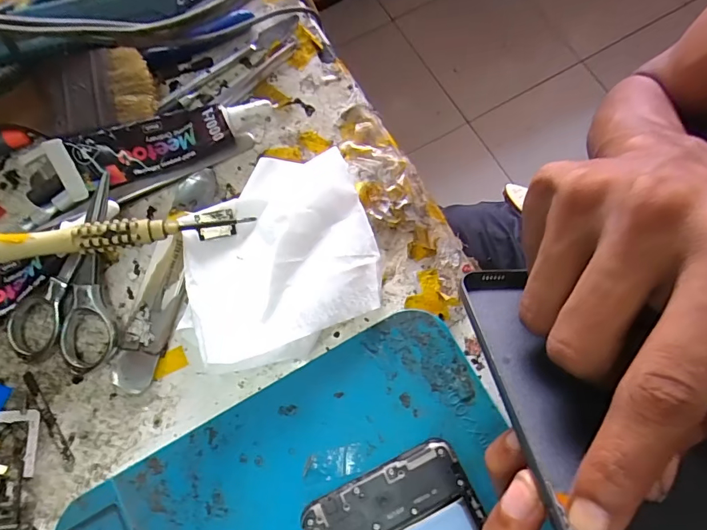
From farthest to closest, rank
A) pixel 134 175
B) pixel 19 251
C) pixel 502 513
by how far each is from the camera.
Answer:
pixel 134 175
pixel 19 251
pixel 502 513

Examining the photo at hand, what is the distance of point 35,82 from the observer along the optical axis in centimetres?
22.8

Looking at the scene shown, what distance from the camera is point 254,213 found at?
0.709 feet

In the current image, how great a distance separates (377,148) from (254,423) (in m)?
0.152

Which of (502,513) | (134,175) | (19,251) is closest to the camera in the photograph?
(502,513)

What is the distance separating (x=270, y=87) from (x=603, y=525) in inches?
9.53

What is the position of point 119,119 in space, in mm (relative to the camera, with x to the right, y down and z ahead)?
(-121, -75, 225)

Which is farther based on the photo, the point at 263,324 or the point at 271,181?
the point at 271,181

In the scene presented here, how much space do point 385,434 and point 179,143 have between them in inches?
6.99

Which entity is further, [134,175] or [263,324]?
[134,175]

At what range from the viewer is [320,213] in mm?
211

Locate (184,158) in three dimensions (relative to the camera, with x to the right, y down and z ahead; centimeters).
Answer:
(-8.8, -5.5, 22.7)

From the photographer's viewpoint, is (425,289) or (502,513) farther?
(425,289)

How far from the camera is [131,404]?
8.08 inches

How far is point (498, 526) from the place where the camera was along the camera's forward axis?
12.6cm

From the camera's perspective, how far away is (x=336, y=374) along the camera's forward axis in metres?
0.207

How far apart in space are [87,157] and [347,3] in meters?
1.205

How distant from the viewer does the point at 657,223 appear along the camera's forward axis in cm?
11.9

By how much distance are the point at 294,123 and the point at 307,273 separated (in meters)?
0.091

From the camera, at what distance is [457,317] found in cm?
21.3

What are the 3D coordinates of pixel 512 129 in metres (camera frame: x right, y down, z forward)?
(0.454, -0.387, 1.246)

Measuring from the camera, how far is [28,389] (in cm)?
20.6

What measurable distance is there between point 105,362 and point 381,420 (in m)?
0.135
